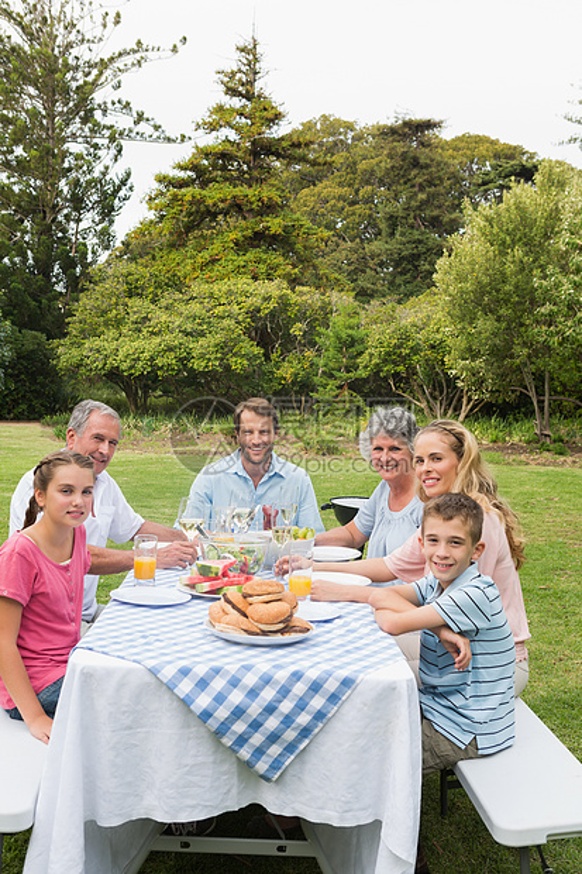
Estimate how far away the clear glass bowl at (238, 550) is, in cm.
246.9
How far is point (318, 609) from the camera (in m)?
2.252
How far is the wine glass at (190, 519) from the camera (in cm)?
275.8
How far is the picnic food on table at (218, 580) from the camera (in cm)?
248.0
